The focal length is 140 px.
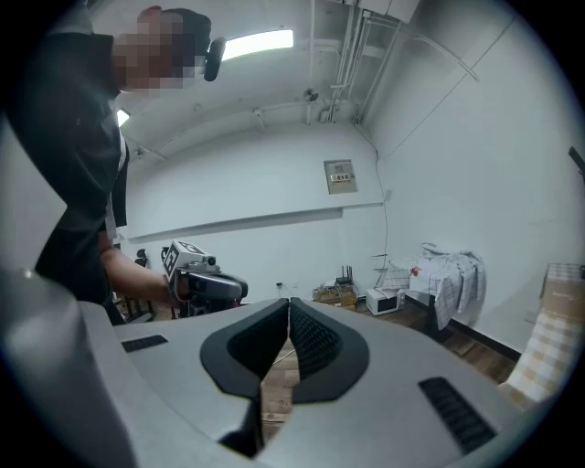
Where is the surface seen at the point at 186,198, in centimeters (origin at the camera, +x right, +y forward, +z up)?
(-193.5, 212.9, 61.4)

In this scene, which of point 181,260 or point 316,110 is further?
point 316,110

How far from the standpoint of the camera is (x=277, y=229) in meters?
2.155

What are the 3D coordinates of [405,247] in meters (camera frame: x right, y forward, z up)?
(1.615, 1.665, -0.214)

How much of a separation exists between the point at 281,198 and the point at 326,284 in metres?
1.410

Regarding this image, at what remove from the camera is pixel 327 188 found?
2.000 metres

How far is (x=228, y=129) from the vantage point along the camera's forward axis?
1.990 meters

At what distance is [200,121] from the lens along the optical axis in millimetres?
1679

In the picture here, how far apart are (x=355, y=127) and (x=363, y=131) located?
0.161 m

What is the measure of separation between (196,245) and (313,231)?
210.4cm

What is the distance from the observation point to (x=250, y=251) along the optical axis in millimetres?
2175

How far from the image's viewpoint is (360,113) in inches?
70.29

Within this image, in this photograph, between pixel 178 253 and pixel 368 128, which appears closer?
pixel 178 253

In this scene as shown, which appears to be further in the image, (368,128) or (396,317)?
(368,128)

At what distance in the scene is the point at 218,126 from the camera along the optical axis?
1.872m

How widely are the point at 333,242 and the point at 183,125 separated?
3.277 meters

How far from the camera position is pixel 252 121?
1.928 m
